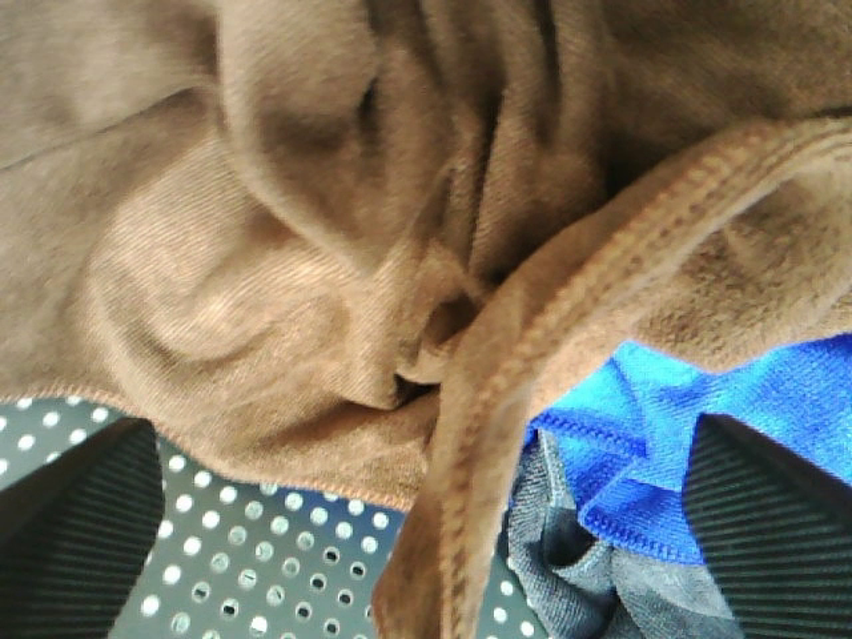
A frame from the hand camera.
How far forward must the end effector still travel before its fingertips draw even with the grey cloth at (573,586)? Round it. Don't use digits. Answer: eight centimetres
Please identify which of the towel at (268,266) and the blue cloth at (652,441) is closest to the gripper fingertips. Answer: the towel
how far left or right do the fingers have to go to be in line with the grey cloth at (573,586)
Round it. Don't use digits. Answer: right by five centimetres
